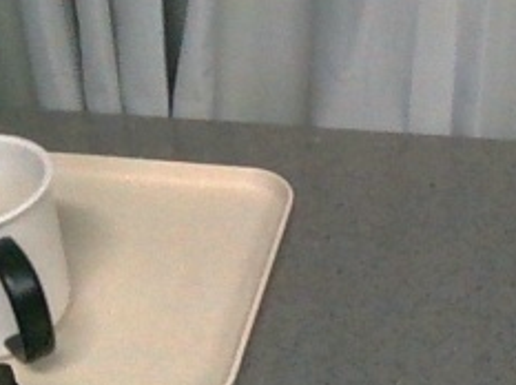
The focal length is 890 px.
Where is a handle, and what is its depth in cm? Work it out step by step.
Position in the image: (34, 341)
Edges: (3, 237), (35, 357)
Size in the image = sqrt((35 - 3)^2 + (357 - 237)^2) = 124 px
Real size: about 5.9 cm
Depth = focal length * real size / size in the image = 890 * 5.9 / 124 = 42.3 cm
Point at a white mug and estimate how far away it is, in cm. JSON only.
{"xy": [5, 293], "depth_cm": 41.0}
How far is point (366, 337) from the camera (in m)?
0.45
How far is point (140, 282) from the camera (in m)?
0.50
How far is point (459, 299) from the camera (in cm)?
47.9
